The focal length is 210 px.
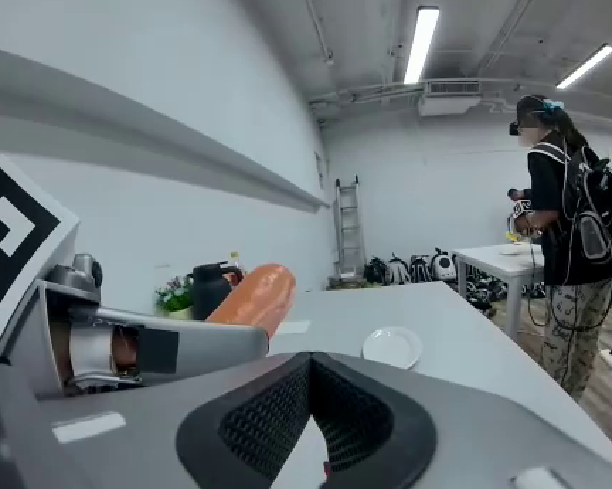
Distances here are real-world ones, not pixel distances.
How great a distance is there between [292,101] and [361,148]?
1805mm

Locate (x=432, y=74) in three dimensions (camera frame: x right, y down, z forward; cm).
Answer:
(195.0, -265.4, 249.9)

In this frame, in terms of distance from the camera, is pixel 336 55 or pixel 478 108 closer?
pixel 336 55

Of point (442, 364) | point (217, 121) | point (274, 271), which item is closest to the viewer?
point (274, 271)

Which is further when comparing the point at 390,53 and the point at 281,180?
the point at 390,53

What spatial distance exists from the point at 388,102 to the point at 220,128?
3.51 meters

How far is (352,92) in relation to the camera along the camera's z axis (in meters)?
2.70

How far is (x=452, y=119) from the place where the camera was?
2.97m

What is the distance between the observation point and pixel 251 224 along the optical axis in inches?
51.68

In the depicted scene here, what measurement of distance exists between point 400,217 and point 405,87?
206.9cm

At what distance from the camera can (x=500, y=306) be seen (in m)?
1.67

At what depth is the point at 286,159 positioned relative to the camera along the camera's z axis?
5.653 ft

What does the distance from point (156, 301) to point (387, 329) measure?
0.72 meters

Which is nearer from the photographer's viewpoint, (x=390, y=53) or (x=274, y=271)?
(x=274, y=271)

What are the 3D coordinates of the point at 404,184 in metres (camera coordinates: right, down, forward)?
(1.631, -0.991, 3.287)

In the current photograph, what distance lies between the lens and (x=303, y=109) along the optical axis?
252.1cm

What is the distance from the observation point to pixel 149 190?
65.2 centimetres

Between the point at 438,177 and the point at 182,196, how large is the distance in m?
3.65

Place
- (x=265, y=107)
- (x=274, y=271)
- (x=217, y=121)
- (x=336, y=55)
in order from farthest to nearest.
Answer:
(x=336, y=55), (x=265, y=107), (x=217, y=121), (x=274, y=271)

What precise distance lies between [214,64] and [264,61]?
829 mm

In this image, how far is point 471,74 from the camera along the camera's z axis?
2.32 m

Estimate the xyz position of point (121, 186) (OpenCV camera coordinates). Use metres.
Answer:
(-0.581, -0.181, 0.544)

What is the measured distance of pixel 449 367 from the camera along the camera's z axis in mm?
314
